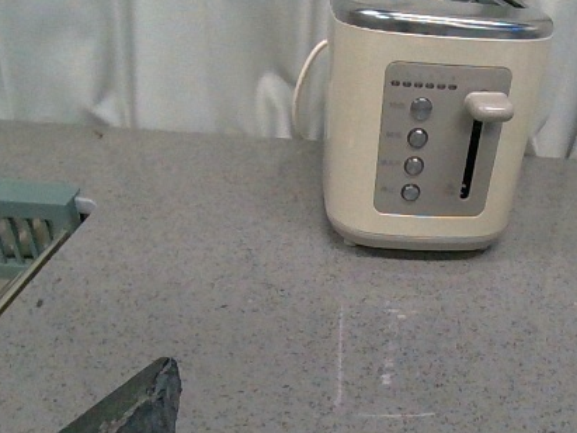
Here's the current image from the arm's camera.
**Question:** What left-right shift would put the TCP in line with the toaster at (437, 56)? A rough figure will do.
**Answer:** 5 cm right.

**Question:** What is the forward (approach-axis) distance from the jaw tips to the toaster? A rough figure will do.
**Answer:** 32 cm.

